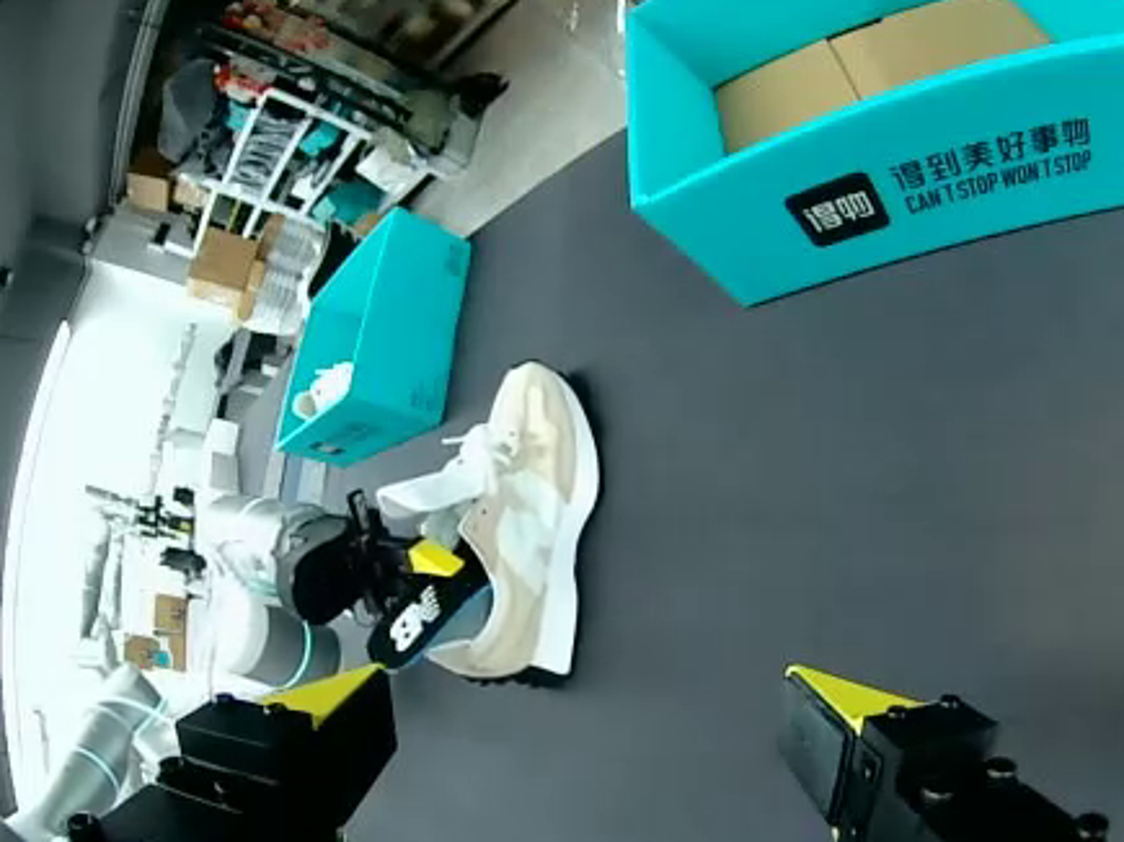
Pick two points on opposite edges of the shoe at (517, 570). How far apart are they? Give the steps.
Actual span ~ 21.6 cm
Edge pixels: (473, 429), (550, 673)
Apparent span = sqrt((550 - 473)**2 + (673 - 429)**2) = 256 px
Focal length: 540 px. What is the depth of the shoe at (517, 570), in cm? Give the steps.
Distance from the camera = focal length * actual span / apparent span = 540 * 21.6 / 256 = 45.6 cm
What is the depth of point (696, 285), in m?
0.44
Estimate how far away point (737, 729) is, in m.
0.33
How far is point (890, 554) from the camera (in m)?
0.29
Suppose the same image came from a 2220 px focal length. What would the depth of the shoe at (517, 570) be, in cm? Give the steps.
Distance from the camera = focal length * actual span / apparent span = 2220 * 21.6 / 256 = 187.3 cm
